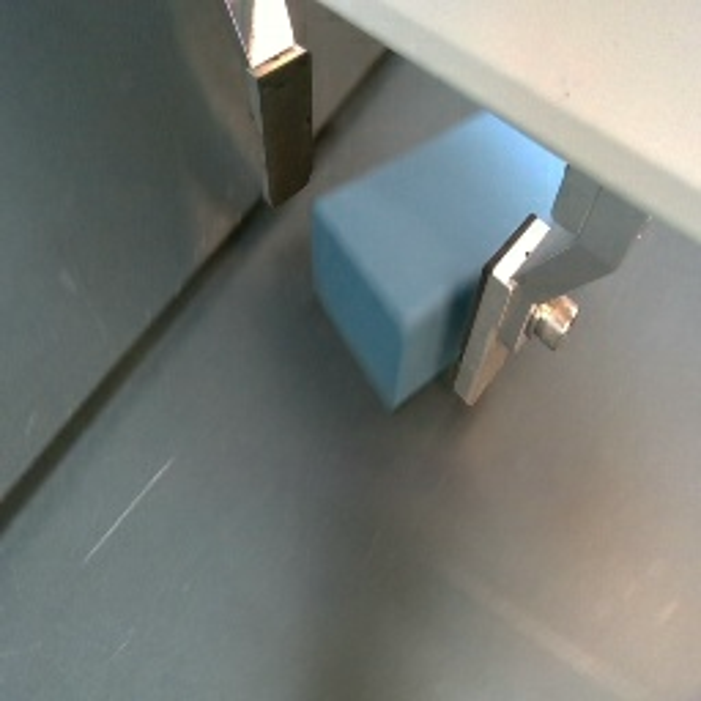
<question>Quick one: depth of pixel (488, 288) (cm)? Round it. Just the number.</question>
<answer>11</answer>
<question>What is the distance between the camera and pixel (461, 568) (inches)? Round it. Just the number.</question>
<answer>5</answer>
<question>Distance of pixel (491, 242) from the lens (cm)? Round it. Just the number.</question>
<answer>13</answer>
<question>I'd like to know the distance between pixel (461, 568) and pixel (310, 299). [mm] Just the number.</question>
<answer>86</answer>
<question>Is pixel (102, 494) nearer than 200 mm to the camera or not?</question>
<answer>yes</answer>
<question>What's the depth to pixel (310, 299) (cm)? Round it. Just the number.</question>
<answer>16</answer>
